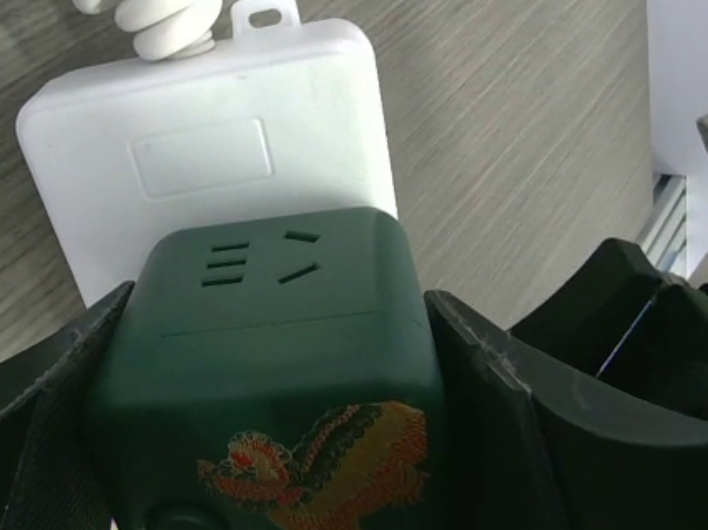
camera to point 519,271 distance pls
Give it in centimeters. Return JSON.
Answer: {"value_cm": 37.9}
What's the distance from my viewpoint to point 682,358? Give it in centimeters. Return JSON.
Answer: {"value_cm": 18.1}
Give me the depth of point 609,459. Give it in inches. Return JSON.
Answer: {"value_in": 2.5}
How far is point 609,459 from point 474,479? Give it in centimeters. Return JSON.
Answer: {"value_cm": 4.7}
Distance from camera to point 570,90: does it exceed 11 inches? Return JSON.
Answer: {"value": true}
